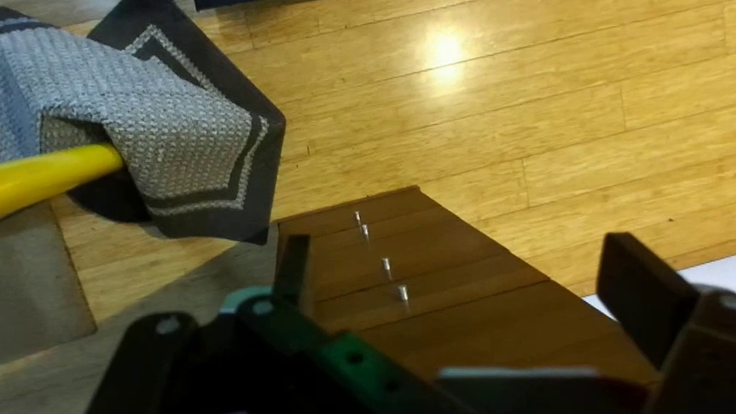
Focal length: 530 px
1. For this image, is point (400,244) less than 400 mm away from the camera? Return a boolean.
false
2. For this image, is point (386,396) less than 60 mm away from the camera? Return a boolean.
false
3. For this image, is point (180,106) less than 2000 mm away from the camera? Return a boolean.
true
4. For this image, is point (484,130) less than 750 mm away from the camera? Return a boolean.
false
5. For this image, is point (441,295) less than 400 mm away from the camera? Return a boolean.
false
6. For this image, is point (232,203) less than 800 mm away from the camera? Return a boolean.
false
